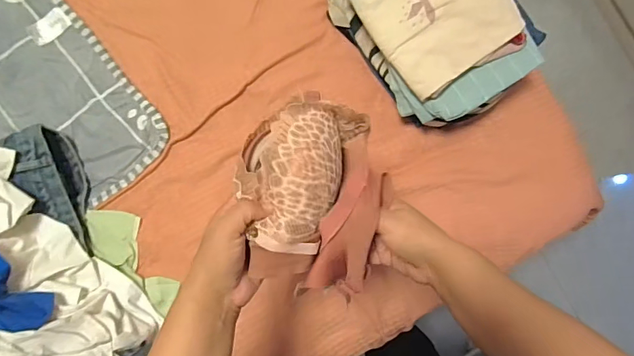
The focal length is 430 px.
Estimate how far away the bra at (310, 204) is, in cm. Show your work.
Opposite edges: (310, 93), (310, 289)
Actual size ≈ 19.1 cm
Size in the image = 289 - 93 = 196 px
Distance from the camera = focal length · actual size / size in the image = 430 · 19.1 / 196 = 41.9 cm
